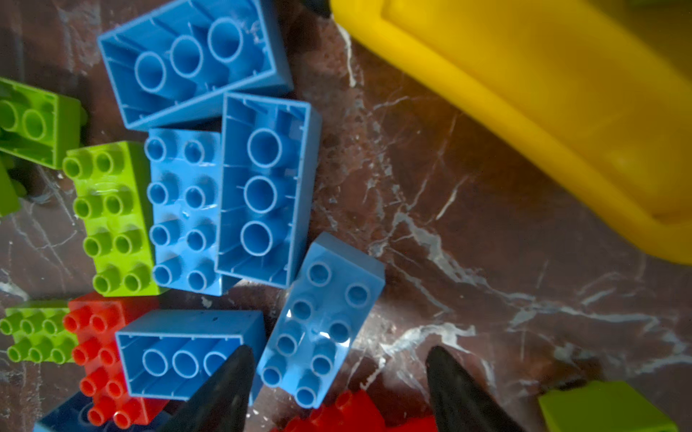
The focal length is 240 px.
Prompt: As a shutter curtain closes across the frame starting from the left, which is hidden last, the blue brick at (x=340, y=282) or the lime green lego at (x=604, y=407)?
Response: the lime green lego

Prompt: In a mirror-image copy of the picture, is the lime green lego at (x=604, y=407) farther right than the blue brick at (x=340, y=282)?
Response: no

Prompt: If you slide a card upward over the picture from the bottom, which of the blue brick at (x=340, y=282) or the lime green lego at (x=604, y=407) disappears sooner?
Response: the lime green lego

